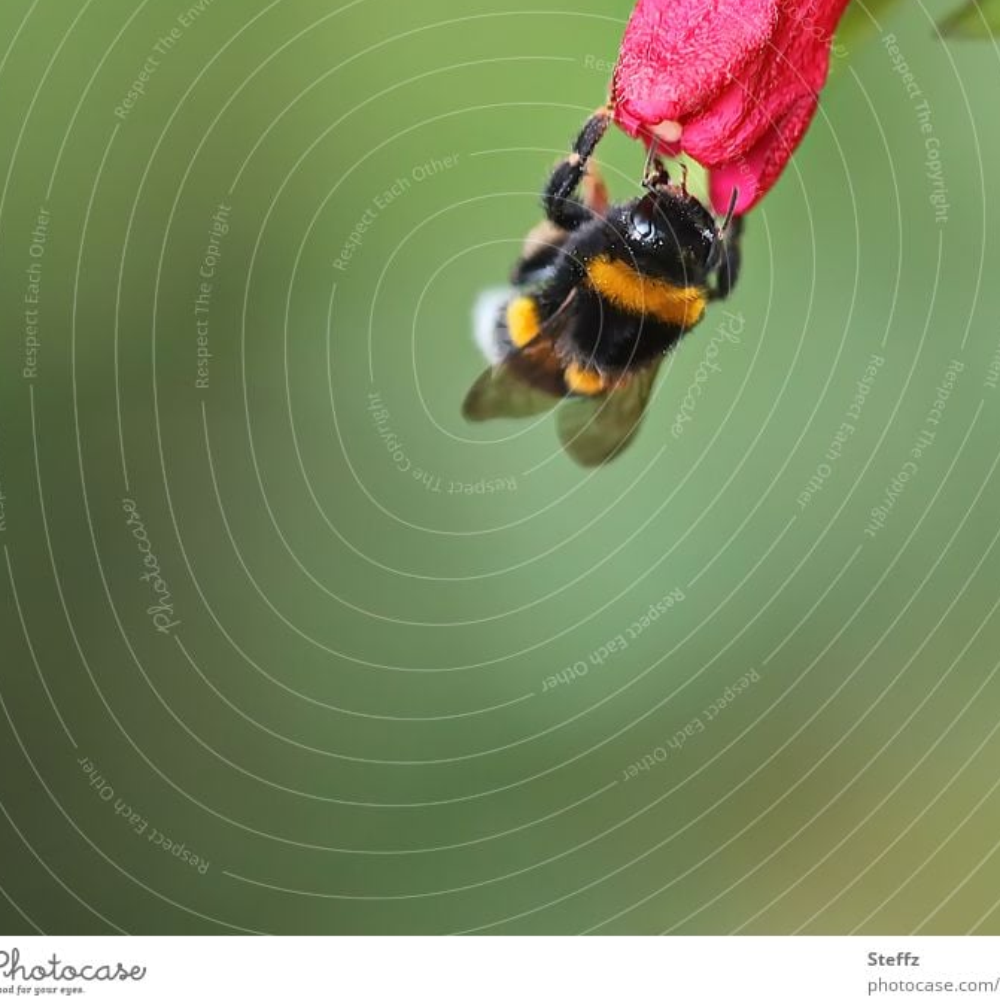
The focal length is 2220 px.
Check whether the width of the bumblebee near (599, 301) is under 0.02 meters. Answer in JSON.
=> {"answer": true}
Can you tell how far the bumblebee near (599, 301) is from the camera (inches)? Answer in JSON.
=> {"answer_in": 4.1}
